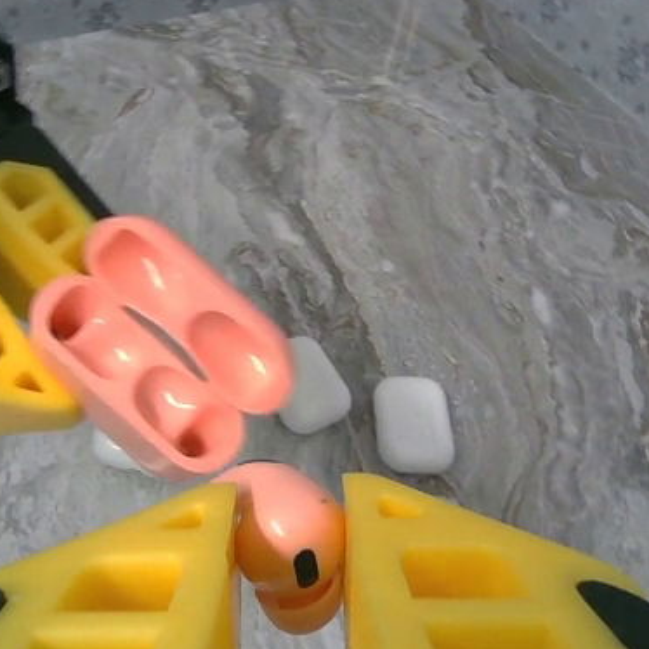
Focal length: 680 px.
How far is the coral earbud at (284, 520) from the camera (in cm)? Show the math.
Real size ≈ 2.3 cm
Endpoints: (270, 461), (312, 630)
Size in the image = sqrt((312 - 270)^2 + (630 - 461)^2) = 174 px
Distance = focal length * real size / size in the image = 680 * 2.3 / 174 = 9.0 cm
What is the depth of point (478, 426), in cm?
42.0
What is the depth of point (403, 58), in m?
0.680
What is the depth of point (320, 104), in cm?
61.3
